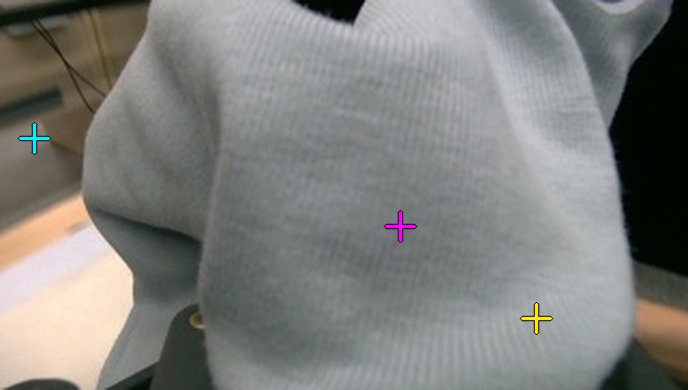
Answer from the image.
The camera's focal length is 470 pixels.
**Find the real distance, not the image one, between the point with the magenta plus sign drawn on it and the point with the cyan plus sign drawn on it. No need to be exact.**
Approx. 236 centimetres

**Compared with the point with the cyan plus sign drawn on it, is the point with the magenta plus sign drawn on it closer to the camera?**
Yep

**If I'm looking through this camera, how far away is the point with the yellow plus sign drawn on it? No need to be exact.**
Approx. 6 centimetres

